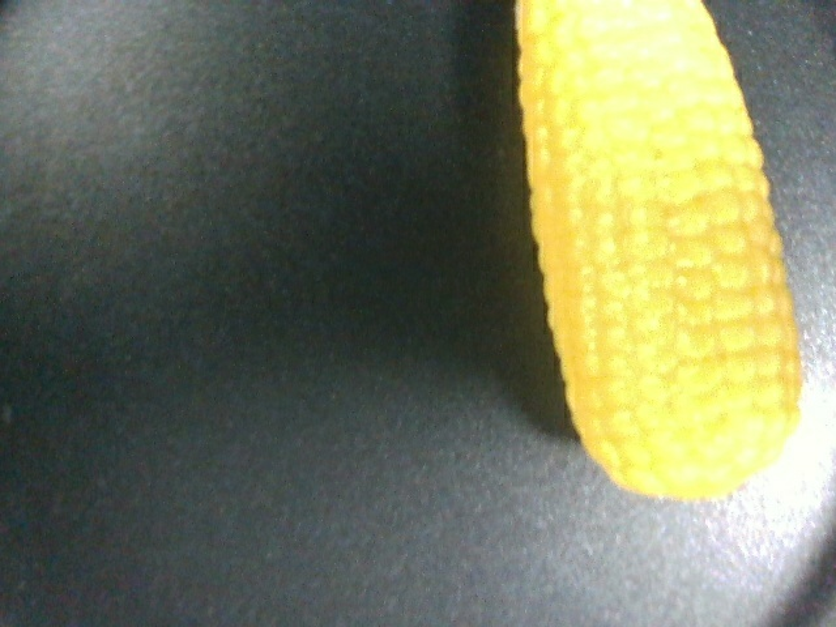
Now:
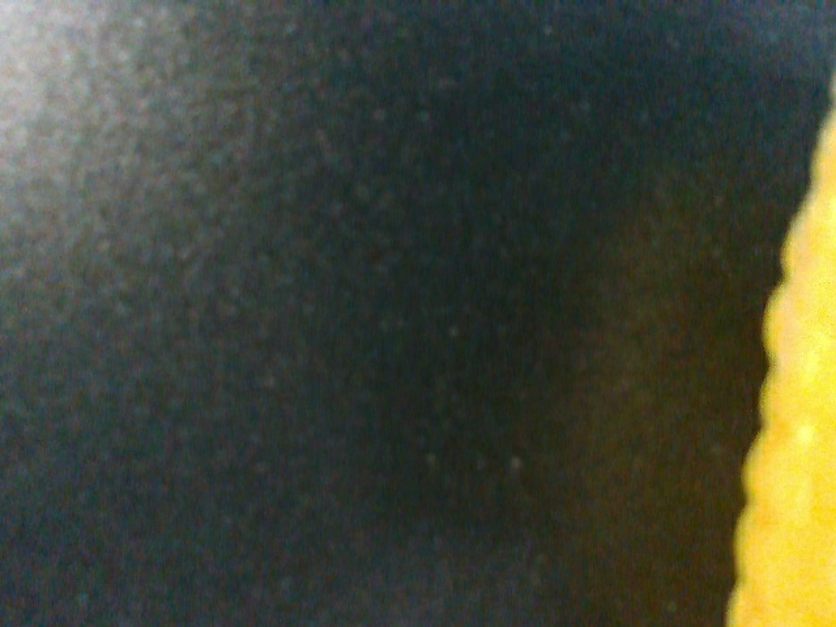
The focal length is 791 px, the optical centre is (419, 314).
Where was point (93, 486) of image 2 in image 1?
[313, 154]
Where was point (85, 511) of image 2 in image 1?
[309, 165]
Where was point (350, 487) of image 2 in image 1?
[427, 160]
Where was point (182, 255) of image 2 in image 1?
[357, 52]
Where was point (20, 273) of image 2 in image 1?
[285, 57]
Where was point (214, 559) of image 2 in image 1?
[365, 189]
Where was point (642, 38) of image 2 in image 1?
out of view
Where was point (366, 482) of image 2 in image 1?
[434, 158]
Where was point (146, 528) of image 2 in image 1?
[336, 173]
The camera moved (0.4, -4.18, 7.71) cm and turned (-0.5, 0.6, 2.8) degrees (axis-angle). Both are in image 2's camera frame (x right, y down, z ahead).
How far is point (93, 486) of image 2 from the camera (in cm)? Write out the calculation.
In image 1: (313, 154)
Lens distortion: small
With the camera's turn undone = (313, 154) rotated by (0.5, -0.6, -2.8) degrees = (296, 152)
Parallax in y = 152 - 486 = -334 px
Pixels from centre = 152 - 314 = -162 px
Depth = (focal length · move down - pixels from centre · move ahead) / parallax = (791 · (-4.18) - (-162) · 7.71) / (-334) = (-3306.38 - (-1249.02)) / (-334) = -2057.36 / (-334) = 6.2 cm
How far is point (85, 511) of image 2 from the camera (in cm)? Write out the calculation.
In image 1: (309, 165)
Lens distortion: small
With the camera's turn undone = (309, 165) rotated by (0.5, -0.6, -2.8) degrees = (293, 163)
Parallax in y = 163 - 511 = -348 px
Pixels from centre = 163 - 314 = -151 px
Depth = (focal length · move down - pixels from centre · move ahead) / parallax = (791 · (-4.18) - (-151) · 7.71) / (-348) = (-3306.38 - (-1164.21)) / (-348) = -2142.17 / (-348) = 6.2 cm
